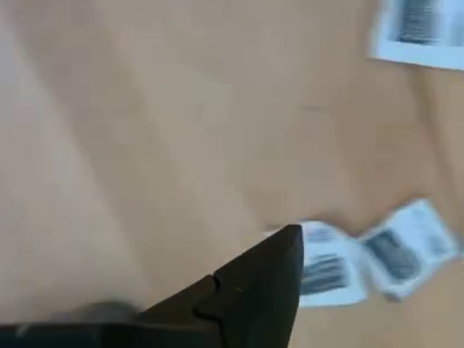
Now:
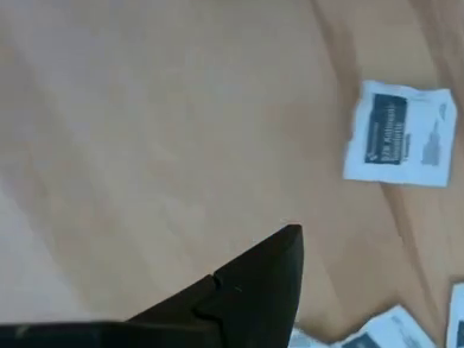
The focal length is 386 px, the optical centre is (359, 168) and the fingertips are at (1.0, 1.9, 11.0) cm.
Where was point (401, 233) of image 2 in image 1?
[425, 119]
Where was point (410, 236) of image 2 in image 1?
[434, 123]
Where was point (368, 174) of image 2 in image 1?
[396, 53]
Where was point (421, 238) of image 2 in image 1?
[446, 124]
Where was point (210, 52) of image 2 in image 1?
out of view
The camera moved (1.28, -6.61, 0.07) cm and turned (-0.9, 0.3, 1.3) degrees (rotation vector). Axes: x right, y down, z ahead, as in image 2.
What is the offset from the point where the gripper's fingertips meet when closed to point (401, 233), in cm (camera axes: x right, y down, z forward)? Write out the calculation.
Same point in image 1: (425, 119)
Lens distortion: small
Corrected for the turn = (425, 119) rotated by (0.9, -0.3, -1.3) degrees = (422, 111)
Parallax in y = 111 - 233 = -122 px
Pixels from centre = 111 - 168 = -57 px
Depth = (focal length · move down - pixels from centre · move ahead) / parallax = (386 · (-6.61) - (-57) · 0.07) / (-122) = (-2551.46 - (-3.99)) / (-122) = -2547.47 / (-122) = 20.9 cm
Right of the camera = (x - centre x) · depth / focal length = (401 - 359) · 20.9 / 386 = 2.3 cm
Down from the camera = (y - centre y) · depth / focal length = (233 - 168) · 20.9 / 386 = 3.5 cm
Offset = (right, down, depth) - fingertips = (2.3, 3.5, 20.9) - (1.0, 1.9, 11.0) = (1.3, 1.6, 9.9) cm
If I closed now, would that point be between the fingertips? no
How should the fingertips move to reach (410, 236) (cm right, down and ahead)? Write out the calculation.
Same point in image 1: (434, 123)
Lens distortion: small
Corrected for the turn = (434, 123) rotated by (0.9, -0.3, -1.3) degrees = (431, 115)
Parallax in y = 115 - 236 = -121 px
Pixels from centre = 115 - 168 = -53 px
Depth = (focal length · move down - pixels from centre · move ahead) / parallax = (386 · (-6.61) - (-53) · 0.07) / (-121) = (-2551.46 - (-3.71)) / (-121) = -2547.75 / (-121) = 21.1 cm
Right of the camera = (x - centre x) · depth / focal length = (410 - 359) · 21.1 / 386 = 2.8 cm
Down from the camera = (y - centre y) · depth / focal length = (236 - 168) · 21.1 / 386 = 3.7 cm
Offset = (right, down, depth) - fingertips = (2.8, 3.7, 21.1) - (1.0, 1.9, 11.0) = (1.8, 1.8, 10.1) cm
If I closed now, would that point be between the fingertips? no
